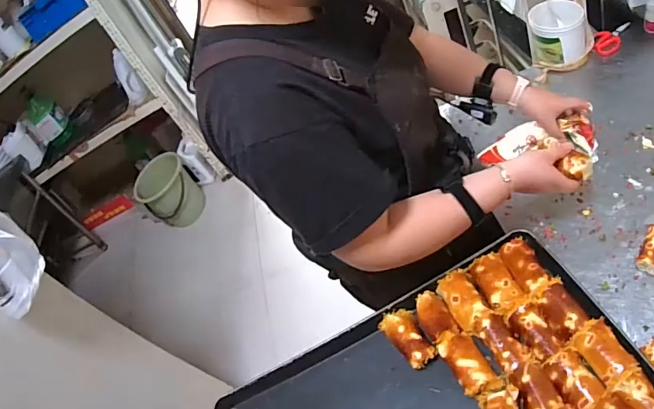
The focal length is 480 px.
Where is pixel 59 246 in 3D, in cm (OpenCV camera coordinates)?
(-158.4, 26.2, 247.8)

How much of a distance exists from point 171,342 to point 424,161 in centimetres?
141.2

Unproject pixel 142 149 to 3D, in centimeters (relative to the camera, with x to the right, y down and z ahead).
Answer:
(-104.1, -29.1, 252.5)

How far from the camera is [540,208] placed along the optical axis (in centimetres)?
76.6

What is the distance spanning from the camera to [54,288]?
5.064ft

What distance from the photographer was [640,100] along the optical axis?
2.585 ft

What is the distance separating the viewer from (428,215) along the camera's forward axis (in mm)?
614

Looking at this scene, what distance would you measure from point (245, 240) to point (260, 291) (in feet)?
1.006

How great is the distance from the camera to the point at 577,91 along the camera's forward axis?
86.7 centimetres

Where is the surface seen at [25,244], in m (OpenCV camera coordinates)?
(-0.626, 0.090, 0.838)

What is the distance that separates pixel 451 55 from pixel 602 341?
21.91 inches

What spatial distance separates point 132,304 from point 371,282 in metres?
1.551

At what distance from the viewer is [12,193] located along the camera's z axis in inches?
69.95

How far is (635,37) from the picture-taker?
884mm

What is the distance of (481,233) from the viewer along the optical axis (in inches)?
30.11

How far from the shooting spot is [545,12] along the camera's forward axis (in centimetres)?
89.1

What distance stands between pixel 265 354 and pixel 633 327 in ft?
4.304
